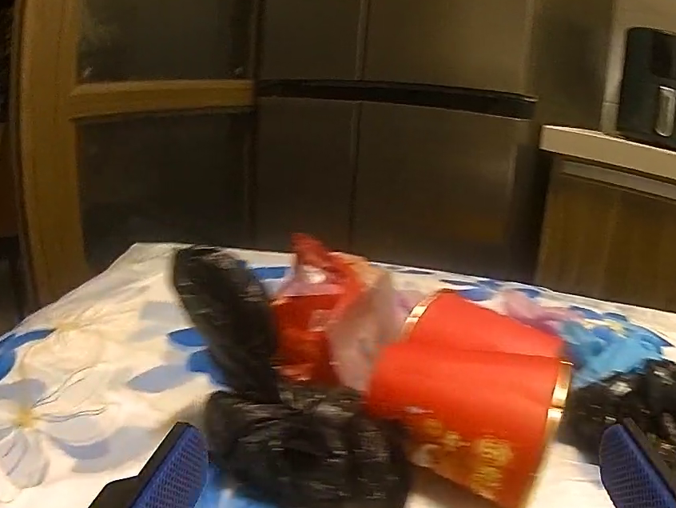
Question: Does a 4 centimeters opening suffice to grasp the red cup at pixel x=479, y=416 across its width?
Answer: no

Question: what is distance of the red cup at pixel x=479, y=416 to the camera
Answer: 20.4 centimeters, roughly.

Question: Measure how far the red cup at pixel x=479, y=416 and the black plastic bag at pixel x=674, y=402 are from each other.
Answer: Around 11.4 centimeters.

